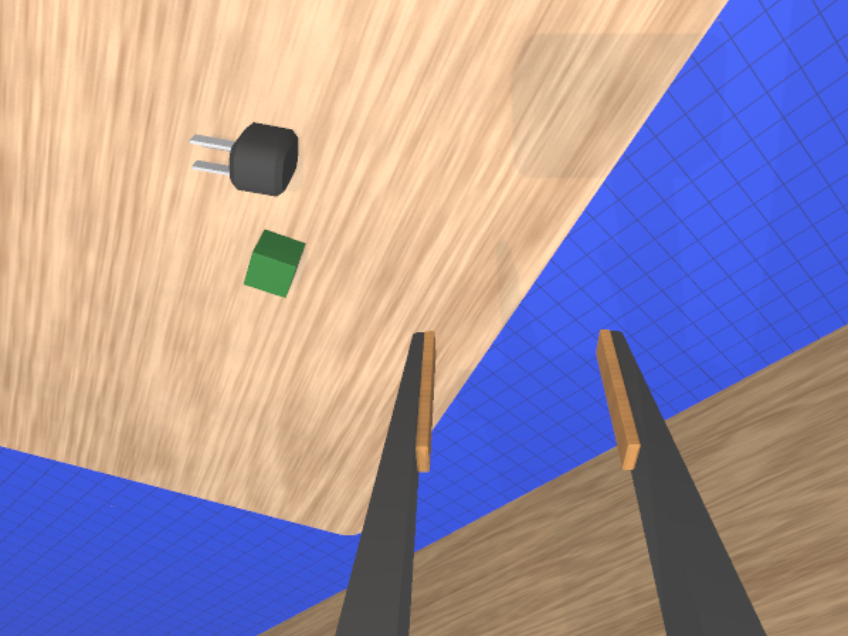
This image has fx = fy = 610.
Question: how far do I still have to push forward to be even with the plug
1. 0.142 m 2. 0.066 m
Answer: 1

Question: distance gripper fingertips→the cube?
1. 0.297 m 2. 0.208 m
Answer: 2

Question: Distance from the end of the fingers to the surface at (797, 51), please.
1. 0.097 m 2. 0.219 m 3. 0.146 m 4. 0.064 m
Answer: 2

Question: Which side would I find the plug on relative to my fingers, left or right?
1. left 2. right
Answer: 1

